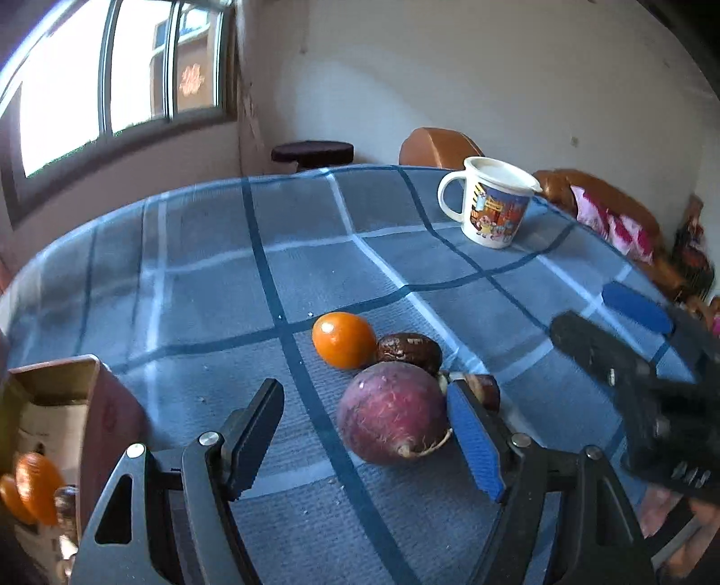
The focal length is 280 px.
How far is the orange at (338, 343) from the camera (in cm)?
16.8
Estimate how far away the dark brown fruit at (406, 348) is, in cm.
15.7
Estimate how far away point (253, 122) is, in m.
1.74
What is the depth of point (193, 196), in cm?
25.4
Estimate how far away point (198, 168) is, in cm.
141.9
